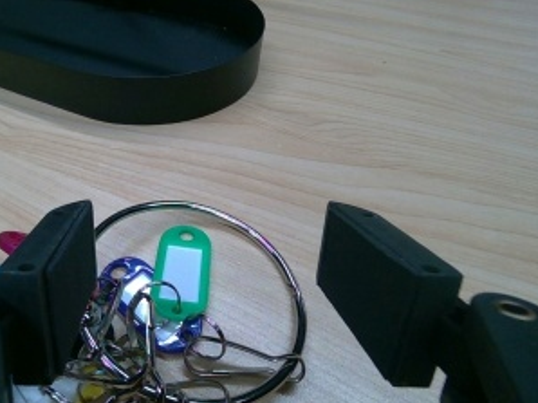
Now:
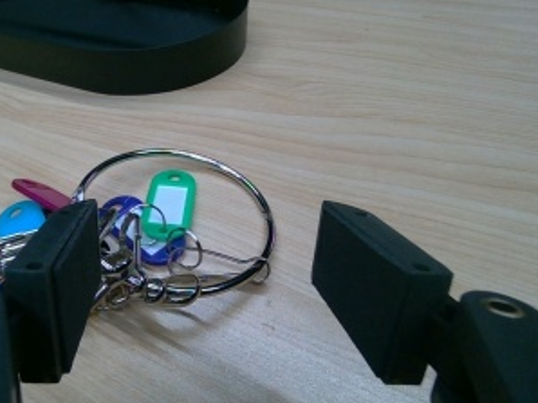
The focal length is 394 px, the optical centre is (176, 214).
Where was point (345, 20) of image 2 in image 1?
[361, 49]
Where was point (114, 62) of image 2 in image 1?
[117, 89]
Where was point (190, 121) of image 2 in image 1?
[200, 162]
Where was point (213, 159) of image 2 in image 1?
[230, 215]
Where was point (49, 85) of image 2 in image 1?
[40, 106]
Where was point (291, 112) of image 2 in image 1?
[311, 157]
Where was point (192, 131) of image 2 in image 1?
[203, 174]
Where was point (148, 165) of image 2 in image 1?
[157, 217]
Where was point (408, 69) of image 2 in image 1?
[432, 112]
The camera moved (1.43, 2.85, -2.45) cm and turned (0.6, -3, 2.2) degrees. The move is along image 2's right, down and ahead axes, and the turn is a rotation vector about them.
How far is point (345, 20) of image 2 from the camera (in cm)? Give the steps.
Same point in image 1: (361, 49)
Lens distortion: small
Without the rotation = (361, 49) rotated by (-0.6, 3, -2.2) degrees = (379, 42)
Disparity in x = 379 - 345 = 34 px
Pixels from centre = 379 - 176 = 203 px
Depth = (focal length * move right - pixels from centre * move ahead) / disparity = (394 * 1.43 - 203 * (-2.45)) / 34 = (563.42 - (-497.35)) / 34 = 1060.77 / 34 = 31.2 cm
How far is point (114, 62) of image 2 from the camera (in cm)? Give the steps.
Same point in image 1: (117, 89)
Lens distortion: small
Without the rotation = (117, 89) rotated by (-0.6, 3, -2.2) degrees = (133, 96)
Disparity in y = 96 - 62 = 34 px
Pixels from centre = 96 - 214 = -118 px
Depth = (focal length * move down - pixels from centre * move ahead) / disparity = (394 * 2.85 - (-118) * (-2.45)) / 34 = (1122.9 - 289.1) / 34 = 833.8 / 34 = 24.5 cm
